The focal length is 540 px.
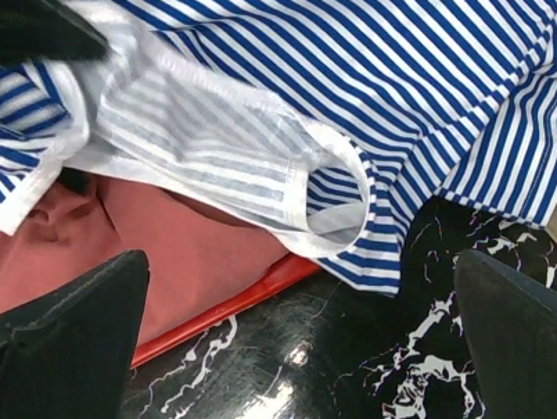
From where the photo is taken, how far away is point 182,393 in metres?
0.37

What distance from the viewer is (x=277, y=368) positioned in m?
0.37

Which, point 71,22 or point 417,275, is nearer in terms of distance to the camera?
point 71,22

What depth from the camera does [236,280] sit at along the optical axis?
0.28 metres

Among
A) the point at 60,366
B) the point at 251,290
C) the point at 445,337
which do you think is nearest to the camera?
the point at 60,366

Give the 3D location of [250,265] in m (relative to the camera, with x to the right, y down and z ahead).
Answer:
(-0.014, 0.029, 0.280)

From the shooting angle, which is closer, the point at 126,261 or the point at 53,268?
the point at 126,261

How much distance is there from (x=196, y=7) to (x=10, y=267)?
17.8 centimetres

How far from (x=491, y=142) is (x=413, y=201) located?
0.06 metres

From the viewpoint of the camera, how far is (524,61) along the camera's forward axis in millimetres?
321

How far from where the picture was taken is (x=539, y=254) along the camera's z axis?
377mm

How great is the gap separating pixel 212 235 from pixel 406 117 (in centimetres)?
14.6

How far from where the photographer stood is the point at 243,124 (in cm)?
29.3

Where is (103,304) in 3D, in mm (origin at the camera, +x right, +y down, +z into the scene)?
(-38, 20, 120)

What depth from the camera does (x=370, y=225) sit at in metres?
0.27

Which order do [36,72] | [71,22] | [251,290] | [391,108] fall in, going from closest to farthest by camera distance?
[71,22] < [36,72] < [251,290] < [391,108]

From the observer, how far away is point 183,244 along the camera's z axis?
27.4 centimetres

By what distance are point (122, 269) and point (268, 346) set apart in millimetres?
259

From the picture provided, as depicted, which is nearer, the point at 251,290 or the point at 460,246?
the point at 251,290

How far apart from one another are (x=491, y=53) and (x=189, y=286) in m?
0.22

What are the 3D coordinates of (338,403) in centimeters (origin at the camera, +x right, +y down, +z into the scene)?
(4.0, 12.9, 36.4)

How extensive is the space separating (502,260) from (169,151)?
249 millimetres

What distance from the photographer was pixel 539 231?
1.251 feet
